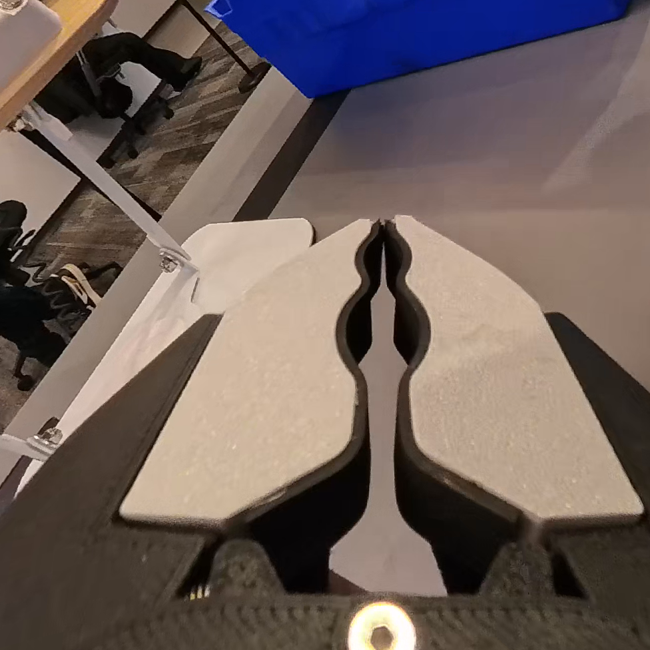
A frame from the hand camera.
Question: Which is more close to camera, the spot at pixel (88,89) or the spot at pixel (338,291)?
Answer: The spot at pixel (338,291)

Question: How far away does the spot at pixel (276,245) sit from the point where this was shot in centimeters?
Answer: 33.7 centimetres

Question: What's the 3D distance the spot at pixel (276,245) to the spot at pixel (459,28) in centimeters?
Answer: 17.1 centimetres

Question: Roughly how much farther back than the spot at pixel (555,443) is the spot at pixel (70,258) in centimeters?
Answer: 341.5 centimetres

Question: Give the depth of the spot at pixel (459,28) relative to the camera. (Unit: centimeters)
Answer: 29.3 centimetres

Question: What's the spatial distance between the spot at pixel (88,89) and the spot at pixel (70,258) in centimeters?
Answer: 116.9 centimetres

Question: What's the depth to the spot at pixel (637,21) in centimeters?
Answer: 23.2 centimetres

